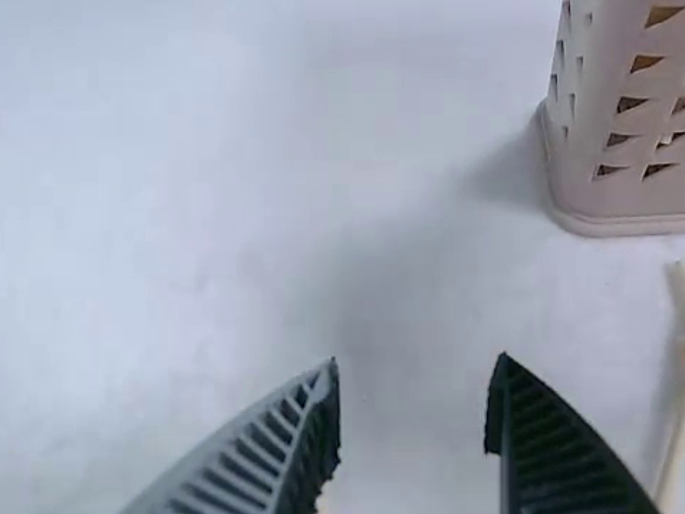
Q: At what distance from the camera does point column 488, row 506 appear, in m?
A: 0.203 metres
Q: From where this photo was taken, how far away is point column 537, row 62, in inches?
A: 11.8 inches
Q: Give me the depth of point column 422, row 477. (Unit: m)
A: 0.211 metres
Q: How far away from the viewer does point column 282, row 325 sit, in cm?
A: 25.0 centimetres
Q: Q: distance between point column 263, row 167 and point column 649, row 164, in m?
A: 0.161 metres
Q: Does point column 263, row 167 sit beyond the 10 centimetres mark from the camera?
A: Yes
